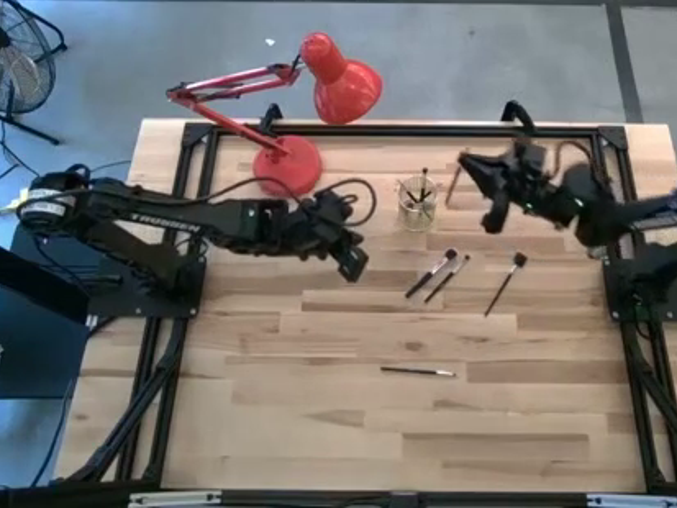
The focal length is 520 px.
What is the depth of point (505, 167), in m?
0.865
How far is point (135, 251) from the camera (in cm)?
84.2
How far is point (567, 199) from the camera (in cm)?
79.5
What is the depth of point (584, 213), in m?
0.820
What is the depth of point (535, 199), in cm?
84.3
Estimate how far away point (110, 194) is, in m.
0.670
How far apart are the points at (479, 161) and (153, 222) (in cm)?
50.3
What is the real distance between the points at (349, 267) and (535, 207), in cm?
31.7
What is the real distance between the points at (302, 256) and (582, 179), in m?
0.453
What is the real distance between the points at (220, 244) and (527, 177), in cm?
46.5
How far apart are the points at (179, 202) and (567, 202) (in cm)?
56.7
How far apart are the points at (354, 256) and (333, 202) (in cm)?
9.5
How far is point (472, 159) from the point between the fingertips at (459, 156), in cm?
2.2
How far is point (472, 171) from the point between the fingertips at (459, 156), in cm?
3.3
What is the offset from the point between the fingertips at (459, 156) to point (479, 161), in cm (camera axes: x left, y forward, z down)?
-3.2, -0.4, 0.9
